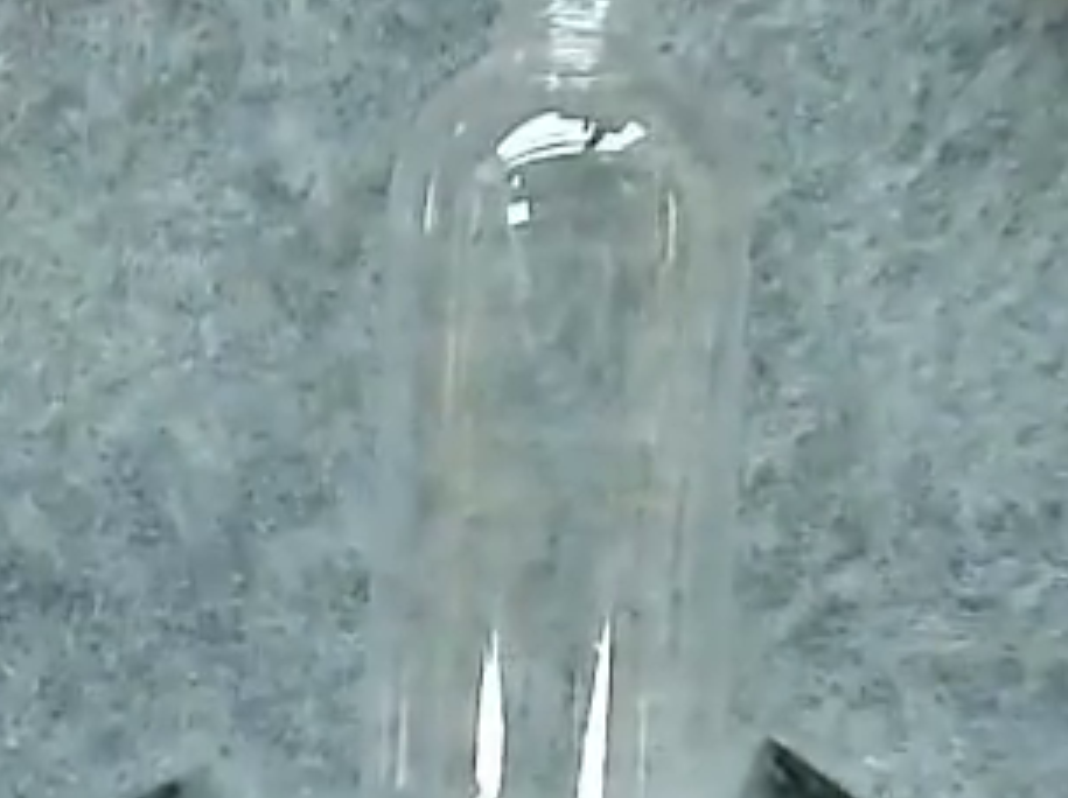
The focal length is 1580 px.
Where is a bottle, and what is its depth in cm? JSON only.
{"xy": [555, 764], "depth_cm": 20.2}
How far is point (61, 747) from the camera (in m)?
0.22
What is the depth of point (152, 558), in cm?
21.4
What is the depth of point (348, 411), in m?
0.21
